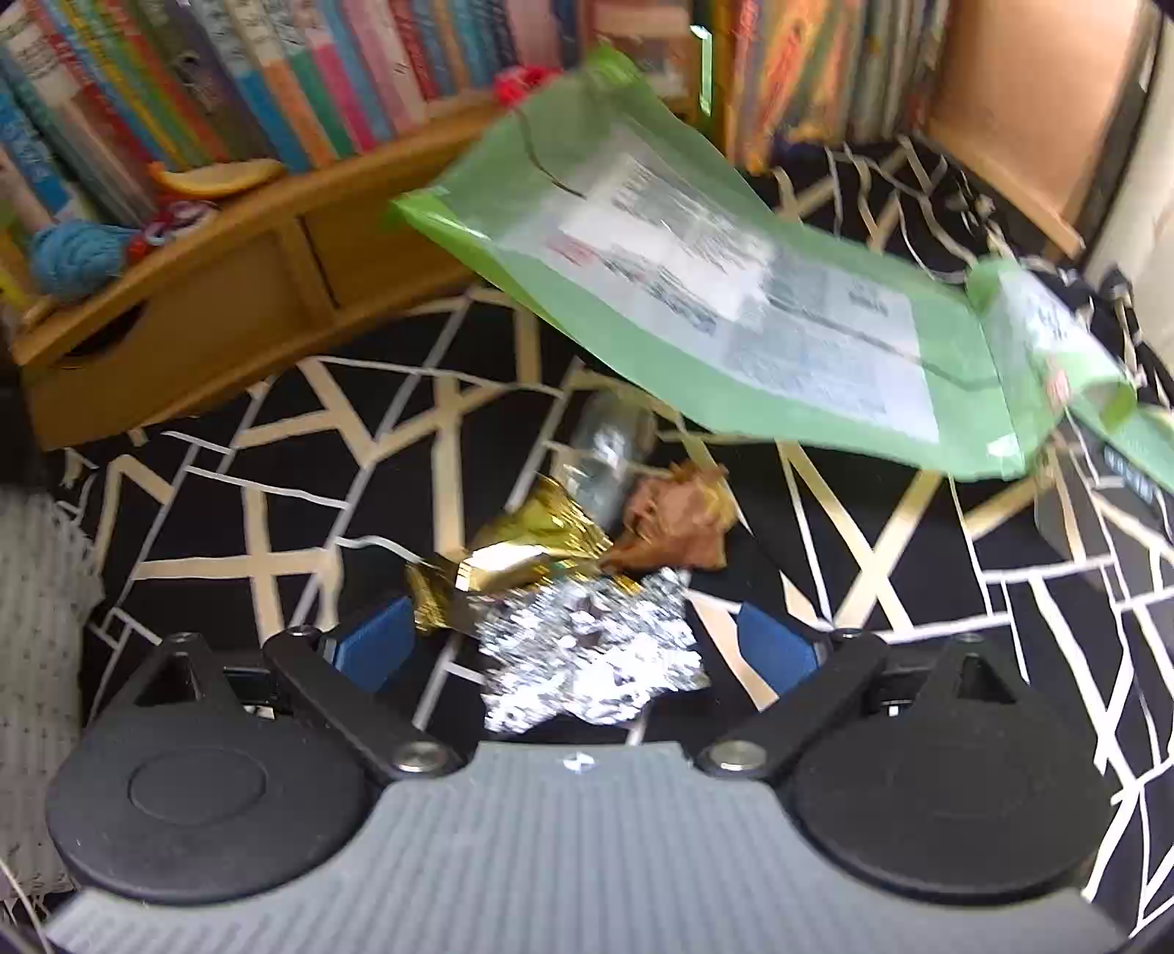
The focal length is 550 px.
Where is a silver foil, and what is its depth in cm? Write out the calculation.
Location: (588, 650)
Opposite edges: (492, 661), (694, 641)
Apparent span = sqrt((694 - 492)^2 + (661 - 641)^2) = 203 px
Physical span: about 6.4 cm
Depth = focal length * physical span / apparent span = 550 * 6.4 / 203 = 17.3 cm
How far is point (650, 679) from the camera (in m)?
0.157
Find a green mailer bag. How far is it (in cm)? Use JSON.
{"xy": [593, 207], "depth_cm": 23.4}
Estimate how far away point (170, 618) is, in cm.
17.5
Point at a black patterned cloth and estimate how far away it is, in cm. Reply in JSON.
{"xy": [279, 508], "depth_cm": 20.5}
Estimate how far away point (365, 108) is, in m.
0.211
